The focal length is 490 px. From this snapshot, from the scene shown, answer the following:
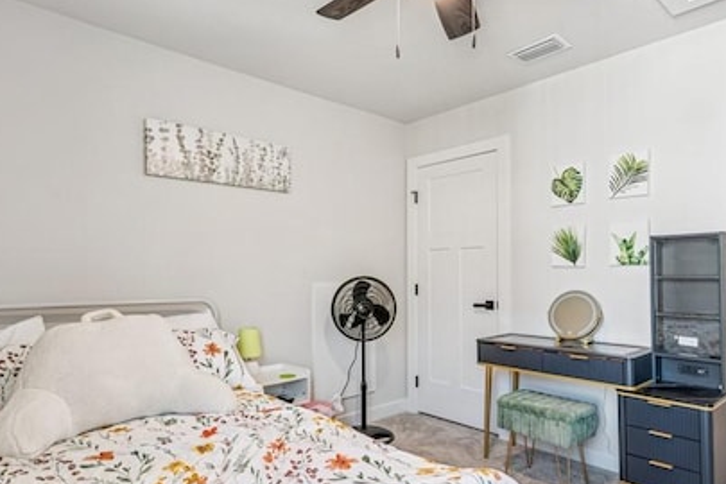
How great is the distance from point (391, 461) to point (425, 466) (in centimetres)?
11

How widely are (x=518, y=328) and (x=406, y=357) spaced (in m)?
1.13

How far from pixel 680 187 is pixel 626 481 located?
1.61m

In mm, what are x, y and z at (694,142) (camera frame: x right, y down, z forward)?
(1813, -541, 2704)

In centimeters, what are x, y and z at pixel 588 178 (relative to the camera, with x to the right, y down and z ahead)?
(144, -40, 314)

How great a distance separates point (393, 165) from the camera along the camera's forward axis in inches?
168

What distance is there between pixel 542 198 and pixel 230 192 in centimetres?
210

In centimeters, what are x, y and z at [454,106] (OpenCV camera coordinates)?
(73, -107, 393)

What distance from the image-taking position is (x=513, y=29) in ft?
8.85

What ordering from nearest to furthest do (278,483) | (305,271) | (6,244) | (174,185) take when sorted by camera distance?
1. (278,483)
2. (6,244)
3. (174,185)
4. (305,271)

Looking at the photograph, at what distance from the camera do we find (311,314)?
3.56 meters

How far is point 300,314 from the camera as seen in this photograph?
3.50 meters

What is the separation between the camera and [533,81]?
3427 millimetres

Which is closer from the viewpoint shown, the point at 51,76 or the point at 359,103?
the point at 51,76

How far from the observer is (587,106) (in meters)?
3.16

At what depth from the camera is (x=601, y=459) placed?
9.78ft

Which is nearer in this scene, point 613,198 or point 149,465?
point 149,465

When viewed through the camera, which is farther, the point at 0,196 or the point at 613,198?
the point at 613,198

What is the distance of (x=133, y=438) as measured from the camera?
166cm

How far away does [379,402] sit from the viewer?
156 inches

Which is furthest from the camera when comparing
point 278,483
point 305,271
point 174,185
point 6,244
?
point 305,271

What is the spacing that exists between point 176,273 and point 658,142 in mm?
2922

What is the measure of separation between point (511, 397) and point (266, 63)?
2.58m
